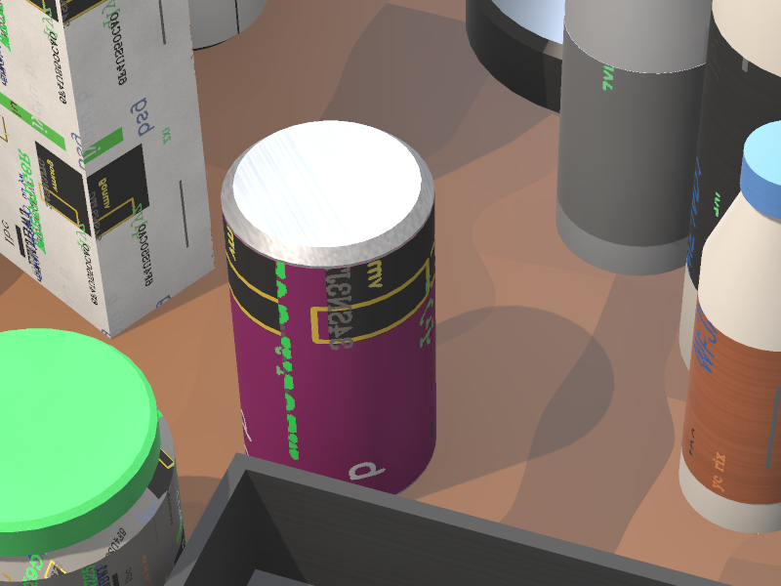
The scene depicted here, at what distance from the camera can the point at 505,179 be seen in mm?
889

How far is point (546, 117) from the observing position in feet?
2.999

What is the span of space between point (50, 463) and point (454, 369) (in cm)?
19.7

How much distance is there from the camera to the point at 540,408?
0.804 meters

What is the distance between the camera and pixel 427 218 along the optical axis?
702 mm

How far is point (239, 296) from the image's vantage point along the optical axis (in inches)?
28.30

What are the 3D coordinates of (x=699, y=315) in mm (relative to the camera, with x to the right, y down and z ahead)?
(96, 7, 719)

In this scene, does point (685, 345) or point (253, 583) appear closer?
point (253, 583)

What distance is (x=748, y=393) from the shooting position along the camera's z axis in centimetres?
71.7

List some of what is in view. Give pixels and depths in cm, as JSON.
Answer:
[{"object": "can", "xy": [334, 302], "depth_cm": 69.8}]

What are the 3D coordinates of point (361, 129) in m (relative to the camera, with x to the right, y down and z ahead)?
(-0.009, -0.052, 0.725)

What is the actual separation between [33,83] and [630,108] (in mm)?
204

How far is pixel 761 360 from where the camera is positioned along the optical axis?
2.314ft

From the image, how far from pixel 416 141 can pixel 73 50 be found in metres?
0.201

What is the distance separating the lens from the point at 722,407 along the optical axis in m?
0.728

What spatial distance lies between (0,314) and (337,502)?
0.189m

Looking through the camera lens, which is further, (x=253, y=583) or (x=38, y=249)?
(x=38, y=249)

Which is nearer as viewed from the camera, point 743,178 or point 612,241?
point 743,178
